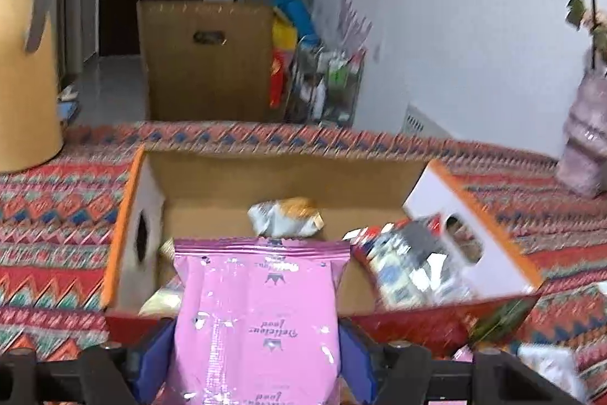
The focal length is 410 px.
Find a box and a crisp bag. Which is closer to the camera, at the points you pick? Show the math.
Box: at (178, 193), depth ≈ 43.7 cm
Crisp bag: at (255, 361), depth ≈ 13.4 cm
Compare the depths: 13.4 < 43.7
Answer: crisp bag
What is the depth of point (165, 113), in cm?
111.1
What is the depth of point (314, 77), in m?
2.003
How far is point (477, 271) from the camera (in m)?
0.352
